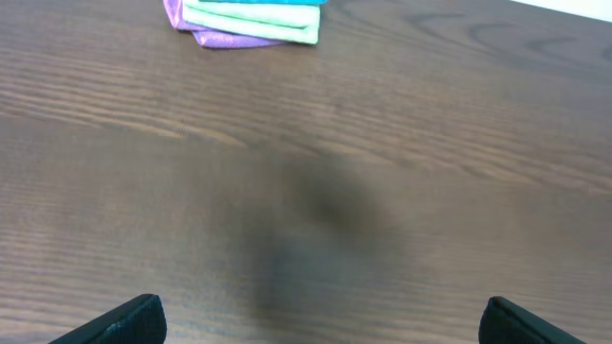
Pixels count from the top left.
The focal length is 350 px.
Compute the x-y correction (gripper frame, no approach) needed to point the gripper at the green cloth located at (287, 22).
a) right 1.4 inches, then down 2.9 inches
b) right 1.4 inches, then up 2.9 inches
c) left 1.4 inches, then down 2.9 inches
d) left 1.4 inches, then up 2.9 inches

d)

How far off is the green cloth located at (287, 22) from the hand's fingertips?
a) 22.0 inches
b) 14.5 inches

b)

